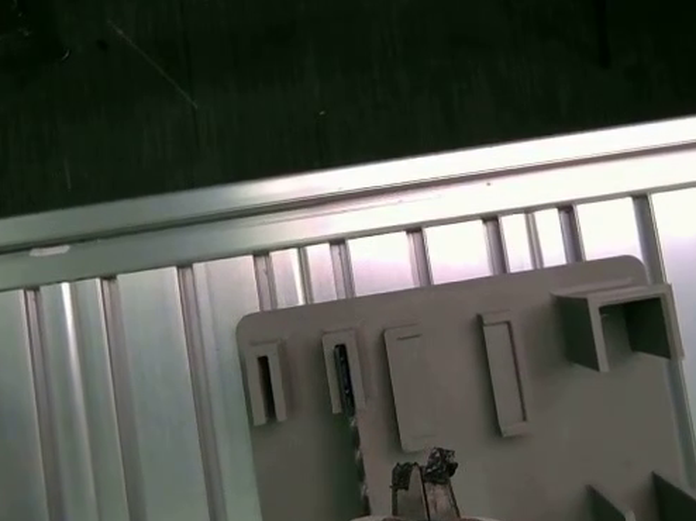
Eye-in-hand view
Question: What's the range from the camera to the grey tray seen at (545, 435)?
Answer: Depth: 0.271 m.

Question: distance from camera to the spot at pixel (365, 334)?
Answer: The spot at pixel (365, 334) sits about 0.276 m away.

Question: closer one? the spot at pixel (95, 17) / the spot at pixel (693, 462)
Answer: Closer: the spot at pixel (693, 462)

